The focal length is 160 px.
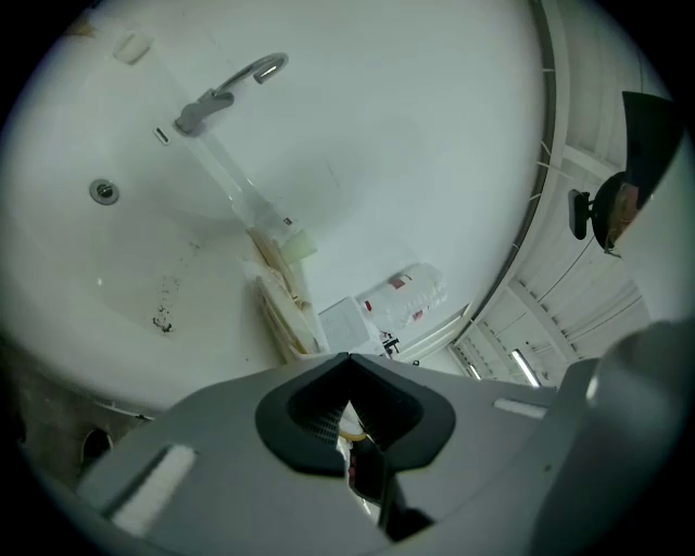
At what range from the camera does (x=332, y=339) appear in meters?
0.767

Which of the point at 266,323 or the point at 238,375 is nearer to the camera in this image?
the point at 238,375

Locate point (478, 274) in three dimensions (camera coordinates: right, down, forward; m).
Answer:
(1.336, -0.020, 1.416)

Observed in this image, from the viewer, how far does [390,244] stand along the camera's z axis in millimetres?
721

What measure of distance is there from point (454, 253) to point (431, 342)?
3229 millimetres

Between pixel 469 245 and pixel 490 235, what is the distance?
27.0cm

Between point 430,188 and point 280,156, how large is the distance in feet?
1.853

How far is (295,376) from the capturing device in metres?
0.075

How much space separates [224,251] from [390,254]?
663mm

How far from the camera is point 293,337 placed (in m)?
0.213

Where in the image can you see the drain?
(103,192)

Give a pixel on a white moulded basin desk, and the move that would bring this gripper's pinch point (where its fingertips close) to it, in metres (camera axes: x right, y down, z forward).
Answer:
(358, 141), offset (0.025, -0.445, 0.287)

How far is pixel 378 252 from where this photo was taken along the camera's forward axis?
0.728m

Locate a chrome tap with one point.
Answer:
(202, 110)

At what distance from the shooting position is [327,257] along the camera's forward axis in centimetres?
64.8

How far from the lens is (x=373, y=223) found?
0.612 metres

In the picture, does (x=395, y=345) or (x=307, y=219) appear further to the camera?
(x=395, y=345)

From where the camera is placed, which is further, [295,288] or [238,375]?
[295,288]

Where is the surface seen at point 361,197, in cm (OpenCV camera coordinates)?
(4.6, -26.9, 52.3)

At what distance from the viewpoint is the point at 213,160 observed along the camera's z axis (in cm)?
27.9
